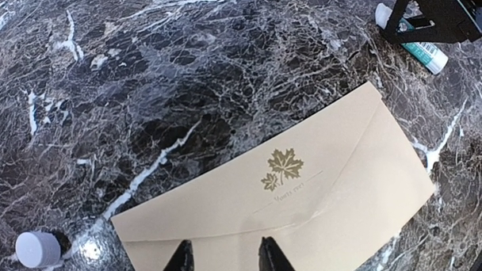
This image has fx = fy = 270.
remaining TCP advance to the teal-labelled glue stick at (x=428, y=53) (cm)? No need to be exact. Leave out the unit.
15

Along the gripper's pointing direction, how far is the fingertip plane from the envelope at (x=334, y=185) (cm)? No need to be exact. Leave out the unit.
7

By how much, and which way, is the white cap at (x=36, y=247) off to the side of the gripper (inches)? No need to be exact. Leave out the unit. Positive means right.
-4

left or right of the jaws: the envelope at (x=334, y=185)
right

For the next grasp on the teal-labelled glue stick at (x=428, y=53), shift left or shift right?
right

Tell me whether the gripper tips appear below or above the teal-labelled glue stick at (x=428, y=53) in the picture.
below

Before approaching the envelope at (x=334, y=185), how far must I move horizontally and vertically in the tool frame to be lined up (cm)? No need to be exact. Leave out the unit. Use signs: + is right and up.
7, -3

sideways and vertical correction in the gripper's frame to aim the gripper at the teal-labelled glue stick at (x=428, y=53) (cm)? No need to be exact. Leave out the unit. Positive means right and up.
20, 5

